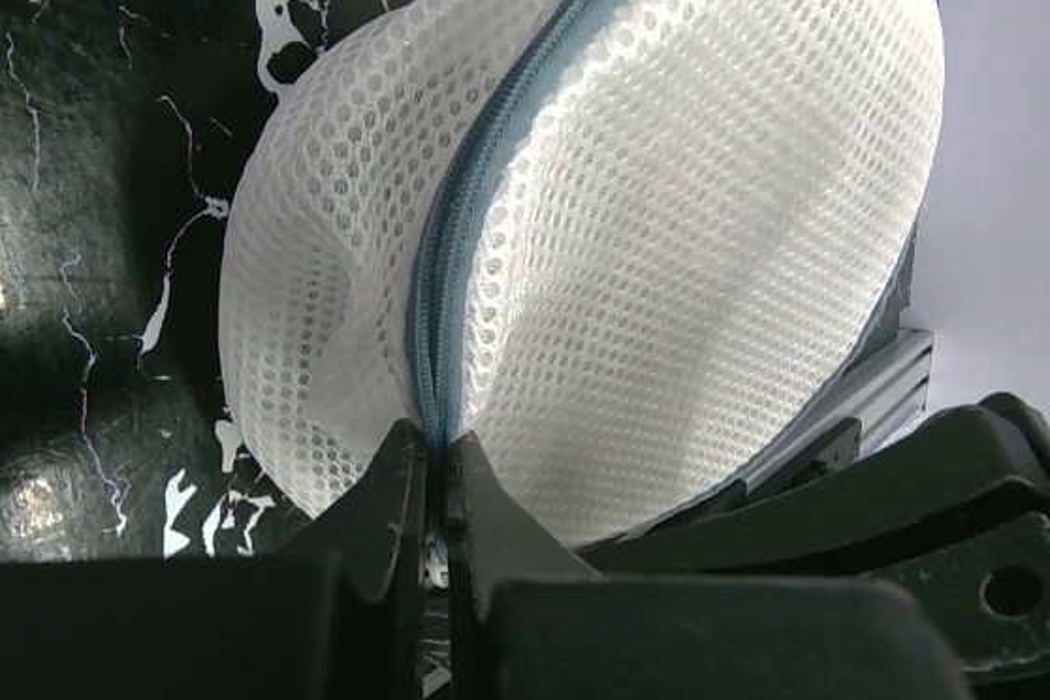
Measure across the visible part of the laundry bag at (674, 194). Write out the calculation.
Real span ≈ 18.6 cm
Endpoints: (227, 395), (942, 75)
Span in the image = sqrt((942 - 227)^2 + (395 - 75)^2) = 783 px
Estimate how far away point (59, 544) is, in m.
0.17
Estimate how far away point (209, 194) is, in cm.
17.8
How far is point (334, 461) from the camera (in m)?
0.16
